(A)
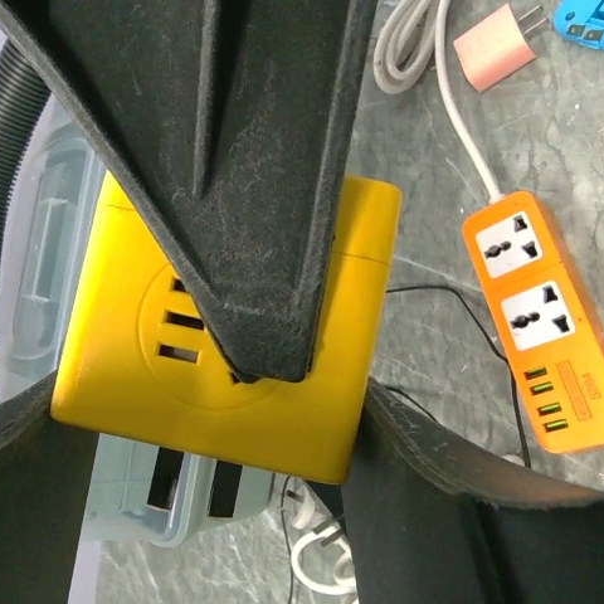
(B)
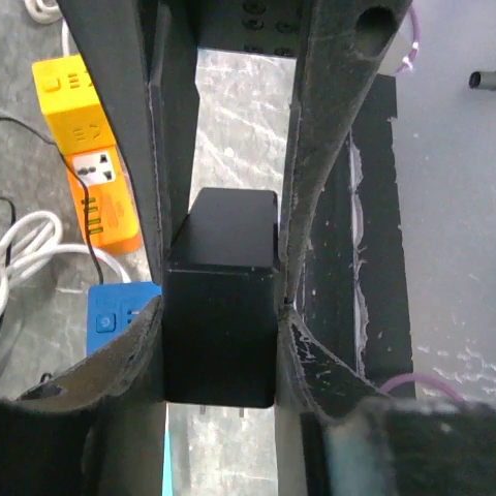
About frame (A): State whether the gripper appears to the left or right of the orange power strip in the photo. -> left
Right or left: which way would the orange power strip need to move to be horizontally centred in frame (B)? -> right
